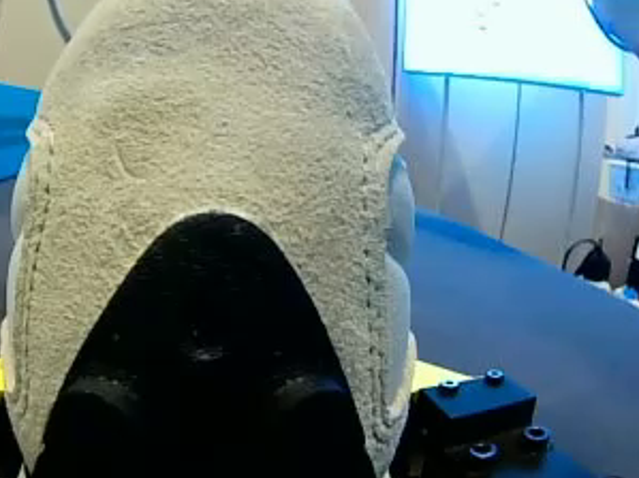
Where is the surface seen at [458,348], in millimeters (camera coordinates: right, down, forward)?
(78, 60, 236)

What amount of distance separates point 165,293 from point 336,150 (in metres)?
0.03

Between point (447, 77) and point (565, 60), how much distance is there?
2.077 feet

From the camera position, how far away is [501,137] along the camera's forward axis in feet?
7.64

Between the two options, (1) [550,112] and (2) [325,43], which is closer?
(2) [325,43]

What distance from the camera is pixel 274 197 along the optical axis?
6.5 cm

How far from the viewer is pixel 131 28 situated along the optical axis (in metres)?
0.06

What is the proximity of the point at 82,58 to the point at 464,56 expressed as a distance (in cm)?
204.1

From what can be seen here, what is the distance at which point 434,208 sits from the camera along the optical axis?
2.31 meters

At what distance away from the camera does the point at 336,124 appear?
0.232ft

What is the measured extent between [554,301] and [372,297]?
314 millimetres

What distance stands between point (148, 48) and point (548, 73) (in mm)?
2033

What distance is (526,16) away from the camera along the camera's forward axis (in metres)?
1.66

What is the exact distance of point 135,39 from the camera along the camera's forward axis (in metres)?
0.06

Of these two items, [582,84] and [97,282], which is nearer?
[97,282]

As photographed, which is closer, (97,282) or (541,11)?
(97,282)

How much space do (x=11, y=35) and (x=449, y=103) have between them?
103.27 inches

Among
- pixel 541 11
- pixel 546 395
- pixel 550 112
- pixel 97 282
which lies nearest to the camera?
pixel 97 282

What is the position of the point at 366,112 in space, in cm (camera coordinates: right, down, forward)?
(0.8, -2.1, 7.4)

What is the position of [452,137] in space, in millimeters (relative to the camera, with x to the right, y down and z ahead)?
(723, -511, 2305)

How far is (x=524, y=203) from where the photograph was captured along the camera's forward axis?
242.8 centimetres

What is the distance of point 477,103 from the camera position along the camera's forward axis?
2.26 m

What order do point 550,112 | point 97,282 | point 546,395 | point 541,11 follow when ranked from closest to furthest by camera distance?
point 97,282
point 546,395
point 541,11
point 550,112
